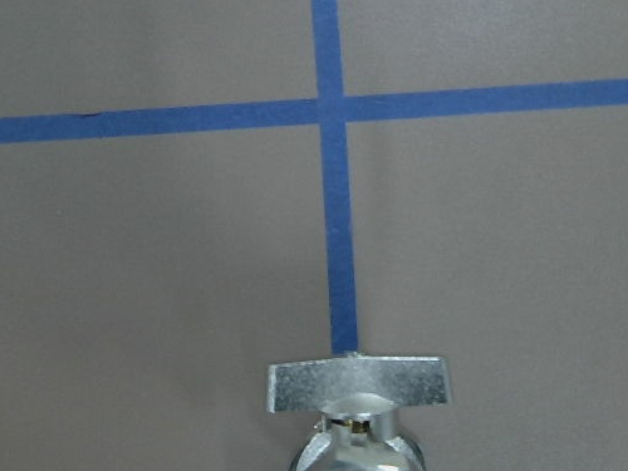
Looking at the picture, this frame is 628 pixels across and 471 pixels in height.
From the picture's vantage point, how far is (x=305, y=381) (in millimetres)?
175

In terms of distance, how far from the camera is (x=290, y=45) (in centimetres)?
22.4

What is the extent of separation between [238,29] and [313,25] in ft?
0.10

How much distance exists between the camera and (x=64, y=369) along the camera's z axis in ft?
0.73

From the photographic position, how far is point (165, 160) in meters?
0.23

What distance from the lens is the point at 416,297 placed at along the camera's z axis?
8.66 inches

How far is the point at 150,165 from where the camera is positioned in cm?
22.5

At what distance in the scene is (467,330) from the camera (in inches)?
8.62

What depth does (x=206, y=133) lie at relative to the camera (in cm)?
22.4

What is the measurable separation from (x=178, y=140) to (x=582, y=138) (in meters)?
0.15

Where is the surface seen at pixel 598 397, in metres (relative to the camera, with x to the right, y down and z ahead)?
(0.105, 0.060, 0.217)

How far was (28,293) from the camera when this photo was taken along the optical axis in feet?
0.74

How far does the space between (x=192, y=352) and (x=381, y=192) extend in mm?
94

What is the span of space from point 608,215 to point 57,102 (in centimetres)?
21.6

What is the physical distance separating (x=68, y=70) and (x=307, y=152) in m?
0.10

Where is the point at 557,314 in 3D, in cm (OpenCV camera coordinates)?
(9.1, 3.0, 21.8)

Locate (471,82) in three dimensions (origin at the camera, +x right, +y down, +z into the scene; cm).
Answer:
(6.0, -5.9, 22.2)

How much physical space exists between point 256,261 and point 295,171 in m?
0.04
